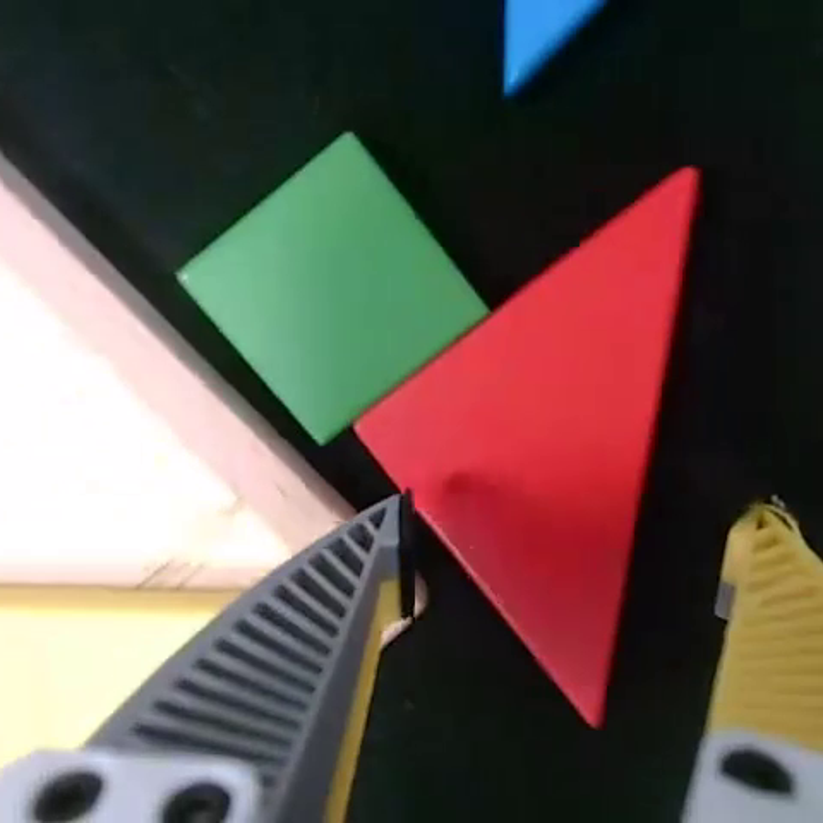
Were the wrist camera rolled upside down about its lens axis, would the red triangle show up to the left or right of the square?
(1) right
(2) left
(2)
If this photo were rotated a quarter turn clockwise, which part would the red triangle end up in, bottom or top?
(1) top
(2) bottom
(2)
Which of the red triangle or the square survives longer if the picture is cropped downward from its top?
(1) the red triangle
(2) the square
(1)
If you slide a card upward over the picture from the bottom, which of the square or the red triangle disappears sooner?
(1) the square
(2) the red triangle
(2)
